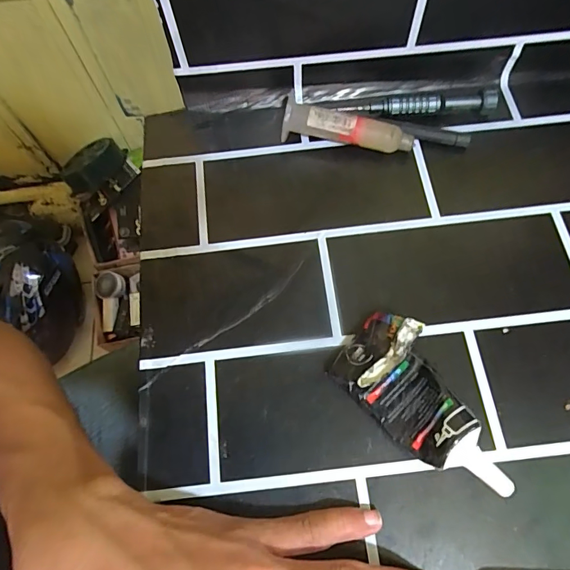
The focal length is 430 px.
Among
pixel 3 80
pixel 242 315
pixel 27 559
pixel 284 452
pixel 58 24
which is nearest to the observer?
pixel 27 559

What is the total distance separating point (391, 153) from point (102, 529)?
0.27 m

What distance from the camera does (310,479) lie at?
224 mm

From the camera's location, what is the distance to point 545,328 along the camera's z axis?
9.79 inches

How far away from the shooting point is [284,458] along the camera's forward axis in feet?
0.75

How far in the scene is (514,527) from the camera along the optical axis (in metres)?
0.21

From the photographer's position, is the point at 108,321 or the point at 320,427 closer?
the point at 320,427

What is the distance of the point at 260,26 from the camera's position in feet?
0.89

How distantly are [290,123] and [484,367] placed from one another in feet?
0.64

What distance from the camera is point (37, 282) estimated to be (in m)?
0.91

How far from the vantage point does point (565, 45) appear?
0.29 m

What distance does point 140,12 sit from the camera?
787 millimetres

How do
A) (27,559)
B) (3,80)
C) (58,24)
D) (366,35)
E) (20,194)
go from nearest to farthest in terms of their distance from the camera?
(27,559)
(366,35)
(58,24)
(3,80)
(20,194)

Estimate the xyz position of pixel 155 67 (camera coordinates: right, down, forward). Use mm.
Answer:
(-274, -462, 911)

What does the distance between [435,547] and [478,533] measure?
2.2 cm

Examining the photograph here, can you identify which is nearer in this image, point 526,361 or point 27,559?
point 27,559

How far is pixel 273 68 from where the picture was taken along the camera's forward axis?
0.960 feet

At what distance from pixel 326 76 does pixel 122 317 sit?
0.78 metres

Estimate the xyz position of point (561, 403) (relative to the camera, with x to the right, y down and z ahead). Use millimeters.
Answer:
(150, 64, 232)

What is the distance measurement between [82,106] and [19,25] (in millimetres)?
195

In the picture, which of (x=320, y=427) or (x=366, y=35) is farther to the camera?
(x=366, y=35)

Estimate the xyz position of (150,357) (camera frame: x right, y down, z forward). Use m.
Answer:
(-0.078, 0.042, 0.249)

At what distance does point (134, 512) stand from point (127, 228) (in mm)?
872
